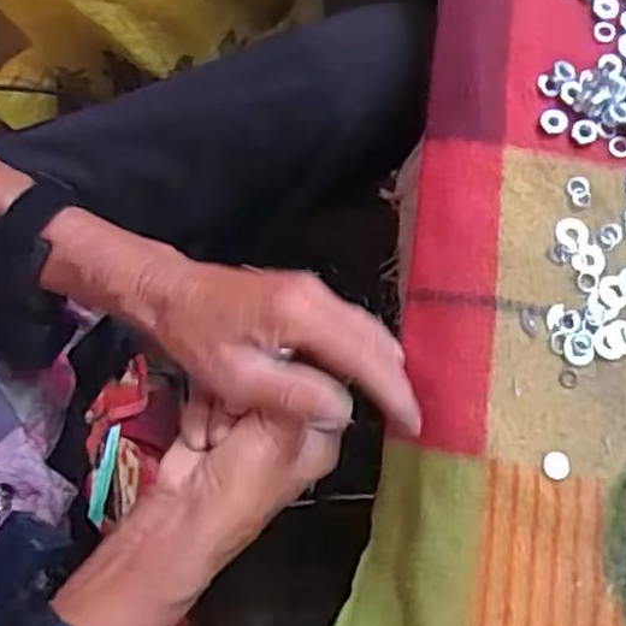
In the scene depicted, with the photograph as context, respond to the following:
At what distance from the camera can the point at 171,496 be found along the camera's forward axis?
369mm

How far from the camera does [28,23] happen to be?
1.941 ft

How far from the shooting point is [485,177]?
0.430 metres

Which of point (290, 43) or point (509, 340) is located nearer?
point (509, 340)

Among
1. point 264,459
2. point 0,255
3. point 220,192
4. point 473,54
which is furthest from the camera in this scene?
point 220,192

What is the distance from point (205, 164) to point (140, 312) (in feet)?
0.495

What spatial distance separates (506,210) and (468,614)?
0.208 metres

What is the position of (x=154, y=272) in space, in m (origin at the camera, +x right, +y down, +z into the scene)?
(-0.079, -0.021, 0.390)

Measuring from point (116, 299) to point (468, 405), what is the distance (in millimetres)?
186

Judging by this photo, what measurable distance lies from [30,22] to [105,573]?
436mm

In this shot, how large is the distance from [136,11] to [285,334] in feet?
1.138

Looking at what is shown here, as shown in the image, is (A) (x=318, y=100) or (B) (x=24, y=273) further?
(A) (x=318, y=100)

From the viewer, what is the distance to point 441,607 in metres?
0.402

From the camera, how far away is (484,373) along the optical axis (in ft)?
1.327

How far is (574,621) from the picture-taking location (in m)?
0.383

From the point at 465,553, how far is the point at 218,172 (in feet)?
0.884

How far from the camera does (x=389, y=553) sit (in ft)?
1.444

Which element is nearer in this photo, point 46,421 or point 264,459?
point 264,459

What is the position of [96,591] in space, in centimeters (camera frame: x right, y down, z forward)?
(-9.3, 11.9, 35.2)

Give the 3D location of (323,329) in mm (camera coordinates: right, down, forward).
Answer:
(5, 7, 361)

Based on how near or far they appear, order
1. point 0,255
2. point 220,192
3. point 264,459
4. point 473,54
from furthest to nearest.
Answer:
point 220,192
point 473,54
point 0,255
point 264,459

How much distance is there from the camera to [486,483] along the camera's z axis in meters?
0.399

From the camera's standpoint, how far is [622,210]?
422 millimetres
